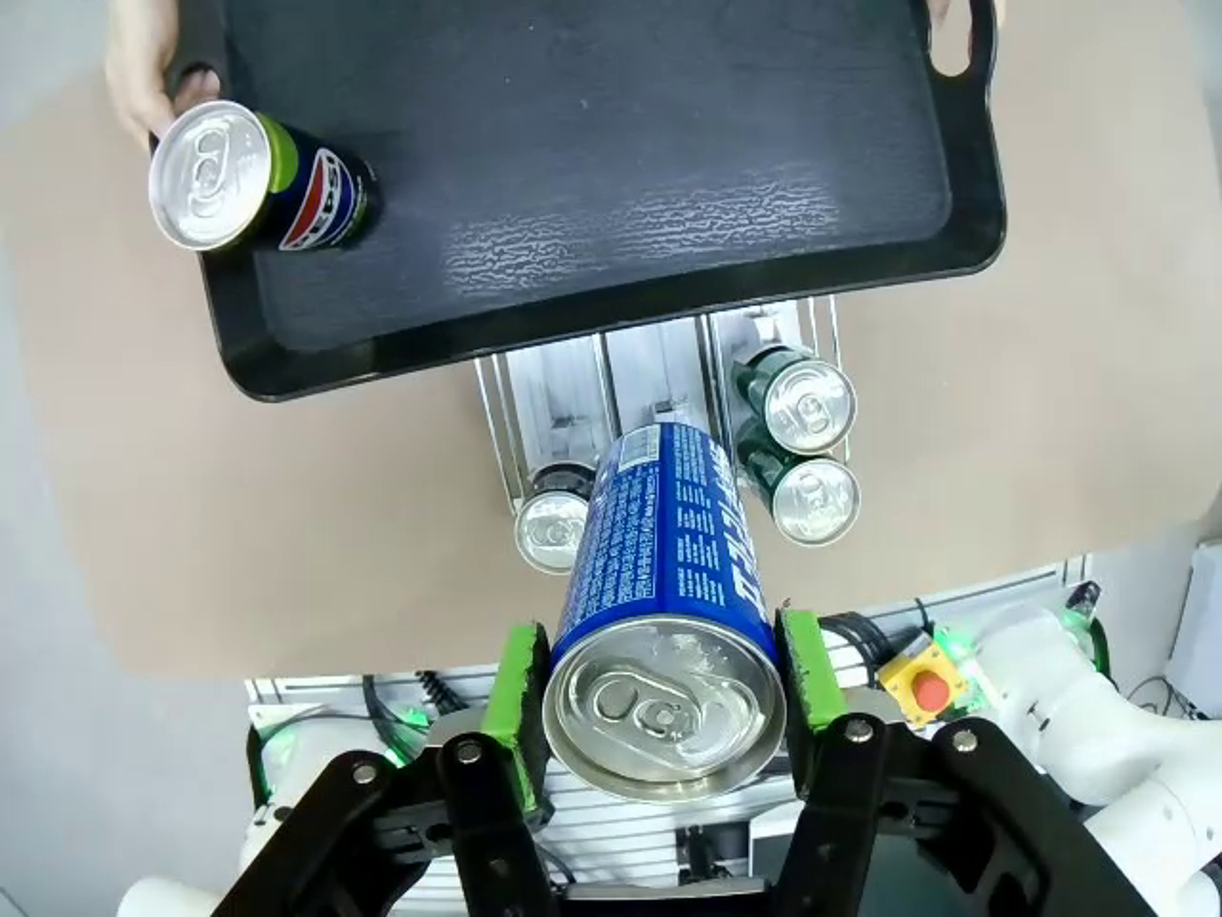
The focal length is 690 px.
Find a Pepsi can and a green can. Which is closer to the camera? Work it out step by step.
Pepsi can: pixel (663, 702), depth ~ 12.8 cm
Green can: pixel (812, 495), depth ~ 37.3 cm
Depths: 12.8 < 37.3
Closer to the camera: Pepsi can
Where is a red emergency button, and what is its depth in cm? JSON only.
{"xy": [930, 692], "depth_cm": 62.4}
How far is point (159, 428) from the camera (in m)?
0.51
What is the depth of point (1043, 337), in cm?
48.6
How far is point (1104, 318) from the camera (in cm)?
48.0
